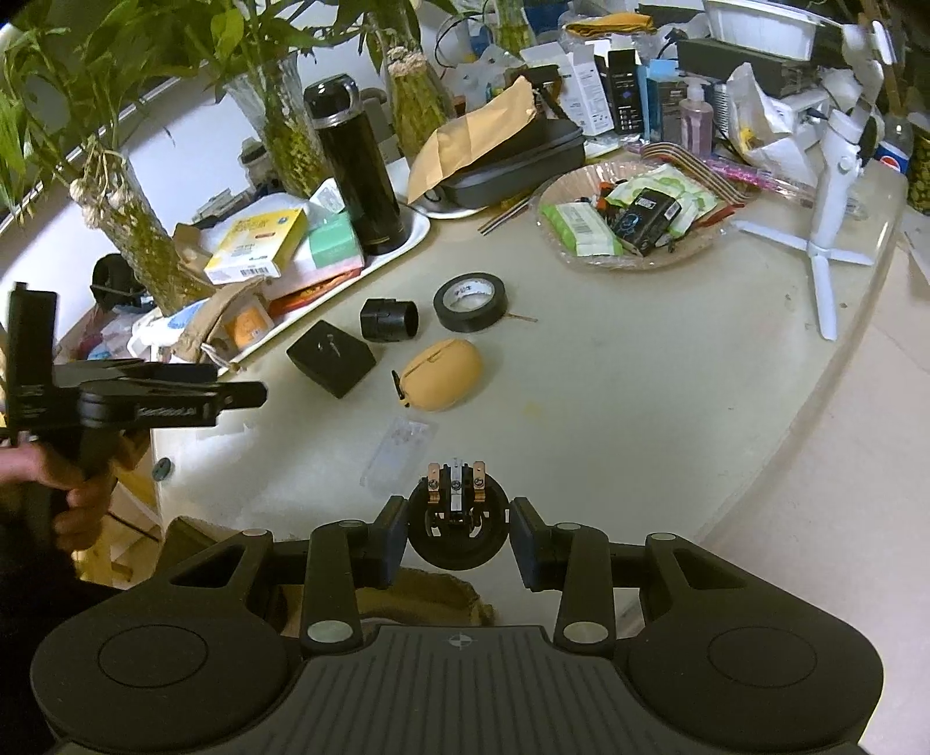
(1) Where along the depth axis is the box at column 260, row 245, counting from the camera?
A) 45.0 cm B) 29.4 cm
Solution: A
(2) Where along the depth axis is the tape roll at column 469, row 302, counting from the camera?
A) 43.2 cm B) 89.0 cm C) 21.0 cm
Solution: A
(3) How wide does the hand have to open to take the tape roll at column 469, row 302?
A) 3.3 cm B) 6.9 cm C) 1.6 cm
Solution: B
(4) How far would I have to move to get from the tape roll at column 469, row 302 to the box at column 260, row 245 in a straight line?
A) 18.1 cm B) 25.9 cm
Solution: B
